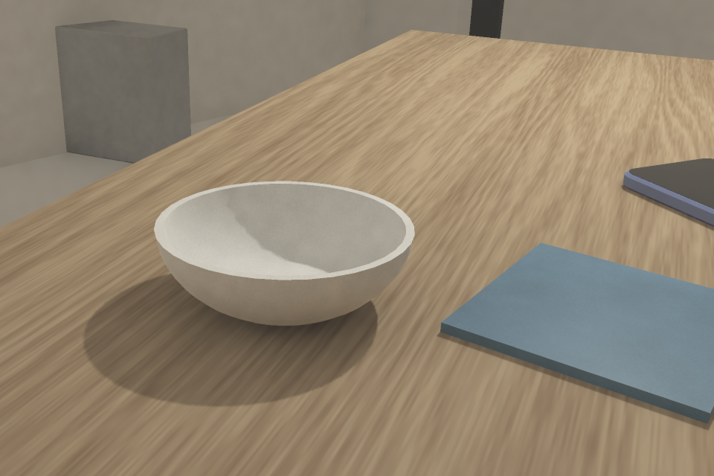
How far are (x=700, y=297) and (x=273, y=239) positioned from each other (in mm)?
165

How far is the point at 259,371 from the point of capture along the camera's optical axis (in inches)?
10.42

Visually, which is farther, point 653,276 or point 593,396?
point 653,276

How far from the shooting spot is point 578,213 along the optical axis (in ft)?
1.33

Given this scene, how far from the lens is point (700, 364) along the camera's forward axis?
0.895 feet

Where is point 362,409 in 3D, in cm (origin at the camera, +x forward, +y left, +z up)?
(24.8, -0.2, -5.0)

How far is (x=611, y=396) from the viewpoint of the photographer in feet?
0.85

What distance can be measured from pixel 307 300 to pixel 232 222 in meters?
0.08

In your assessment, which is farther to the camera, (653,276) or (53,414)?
(653,276)

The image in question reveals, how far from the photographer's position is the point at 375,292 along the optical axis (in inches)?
11.08

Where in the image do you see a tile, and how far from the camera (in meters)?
[600, 326], 0.293 meters

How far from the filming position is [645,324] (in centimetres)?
29.6

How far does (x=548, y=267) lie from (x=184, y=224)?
0.468 ft

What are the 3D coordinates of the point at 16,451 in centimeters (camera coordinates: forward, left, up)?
(22.4, 9.0, -5.6)

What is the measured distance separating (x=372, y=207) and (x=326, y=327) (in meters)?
0.06

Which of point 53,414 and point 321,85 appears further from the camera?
point 321,85

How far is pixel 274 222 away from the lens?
339mm

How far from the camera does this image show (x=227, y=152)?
47.0 centimetres
